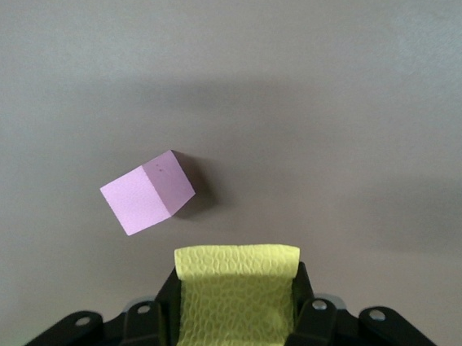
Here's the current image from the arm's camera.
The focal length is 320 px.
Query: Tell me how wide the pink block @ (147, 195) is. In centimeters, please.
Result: 5.8 centimeters wide.
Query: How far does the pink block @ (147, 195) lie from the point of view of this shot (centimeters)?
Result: Roughly 31.5 centimeters.
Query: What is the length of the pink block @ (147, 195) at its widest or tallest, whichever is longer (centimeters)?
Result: Probably 8.4 centimeters.
